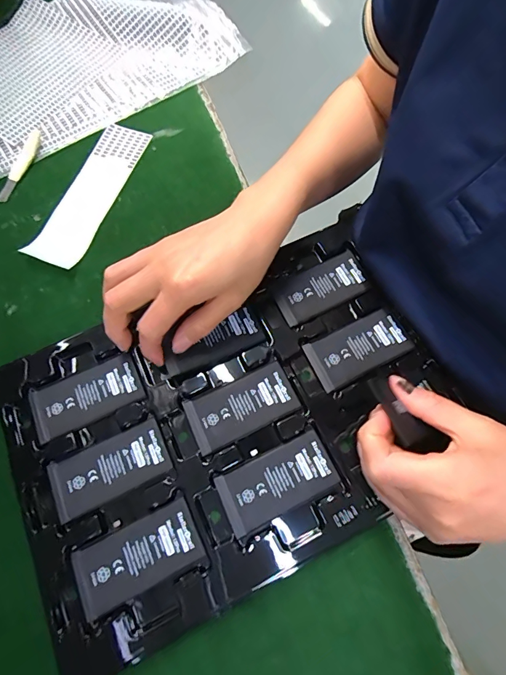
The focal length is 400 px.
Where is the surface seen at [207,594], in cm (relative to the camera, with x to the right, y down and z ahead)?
(-3.1, 17.1, 27.8)

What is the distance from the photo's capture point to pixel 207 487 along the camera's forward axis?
300mm

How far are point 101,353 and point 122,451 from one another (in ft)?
0.269

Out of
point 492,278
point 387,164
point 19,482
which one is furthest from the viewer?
point 19,482

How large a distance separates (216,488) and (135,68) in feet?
1.579

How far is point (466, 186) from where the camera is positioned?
0.223m

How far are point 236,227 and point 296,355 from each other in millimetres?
116

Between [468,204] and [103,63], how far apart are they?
0.462 m

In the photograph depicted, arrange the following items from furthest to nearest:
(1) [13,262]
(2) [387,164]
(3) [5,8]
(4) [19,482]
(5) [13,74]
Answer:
(3) [5,8]
(5) [13,74]
(1) [13,262]
(4) [19,482]
(2) [387,164]

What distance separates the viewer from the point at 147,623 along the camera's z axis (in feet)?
0.896

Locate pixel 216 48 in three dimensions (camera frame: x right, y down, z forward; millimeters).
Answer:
(-43, -343, 451)

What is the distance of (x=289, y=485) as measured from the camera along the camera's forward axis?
301 millimetres

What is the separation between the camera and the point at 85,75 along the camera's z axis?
44.7 centimetres

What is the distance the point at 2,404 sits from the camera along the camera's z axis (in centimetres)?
31.6

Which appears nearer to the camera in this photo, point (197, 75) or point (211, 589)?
point (211, 589)

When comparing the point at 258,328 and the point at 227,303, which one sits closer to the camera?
the point at 227,303

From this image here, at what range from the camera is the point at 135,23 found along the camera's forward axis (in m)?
0.466

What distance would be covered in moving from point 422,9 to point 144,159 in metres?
0.282

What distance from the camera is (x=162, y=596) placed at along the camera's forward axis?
0.913 ft

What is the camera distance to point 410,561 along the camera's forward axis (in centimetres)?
29.0

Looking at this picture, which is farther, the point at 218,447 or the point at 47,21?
the point at 47,21

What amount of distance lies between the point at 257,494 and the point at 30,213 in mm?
337

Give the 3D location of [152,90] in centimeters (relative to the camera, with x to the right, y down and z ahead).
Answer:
(-11.7, -28.9, 44.5)
